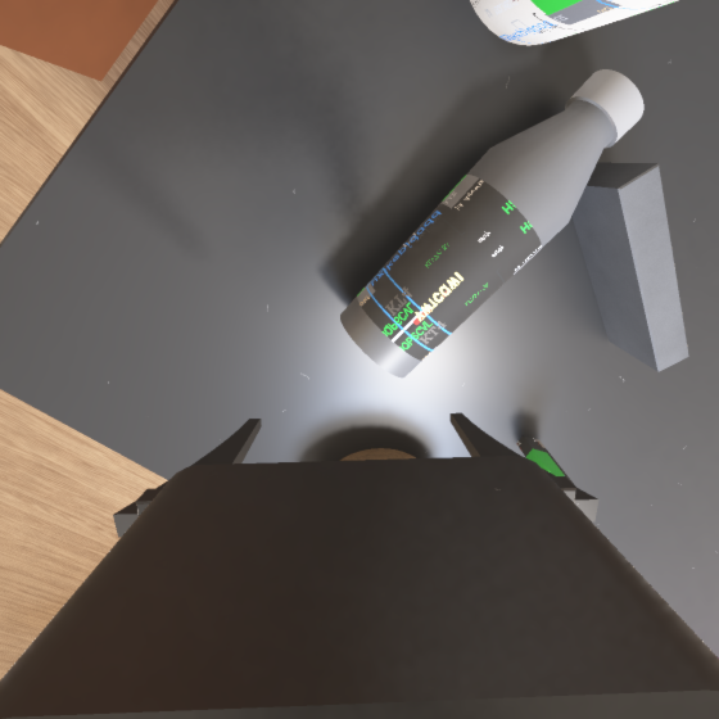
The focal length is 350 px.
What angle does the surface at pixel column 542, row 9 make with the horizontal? around 85 degrees
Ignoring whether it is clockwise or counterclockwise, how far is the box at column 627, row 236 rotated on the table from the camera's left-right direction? around 57 degrees
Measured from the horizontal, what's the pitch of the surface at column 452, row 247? around 37 degrees
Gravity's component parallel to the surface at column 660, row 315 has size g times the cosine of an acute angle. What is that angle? around 90 degrees
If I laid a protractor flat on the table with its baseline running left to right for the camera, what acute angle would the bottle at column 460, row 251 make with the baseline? around 48 degrees
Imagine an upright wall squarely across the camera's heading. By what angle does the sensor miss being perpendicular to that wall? around 30 degrees
